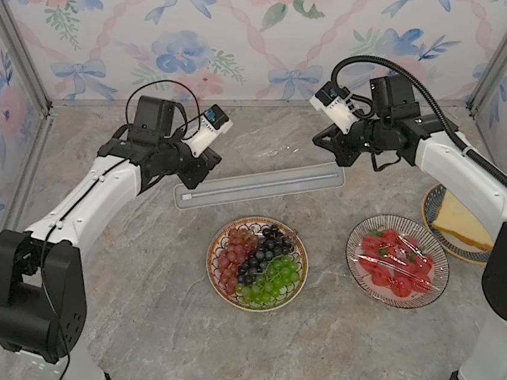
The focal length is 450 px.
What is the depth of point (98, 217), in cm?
54.7
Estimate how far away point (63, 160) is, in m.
1.12
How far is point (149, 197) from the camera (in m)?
1.05
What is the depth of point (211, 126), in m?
0.77
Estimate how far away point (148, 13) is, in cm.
106.3
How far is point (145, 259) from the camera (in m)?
0.95
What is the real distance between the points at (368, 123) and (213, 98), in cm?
55.4
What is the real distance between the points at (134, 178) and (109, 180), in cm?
4.3
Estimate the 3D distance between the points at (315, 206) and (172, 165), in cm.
41.4
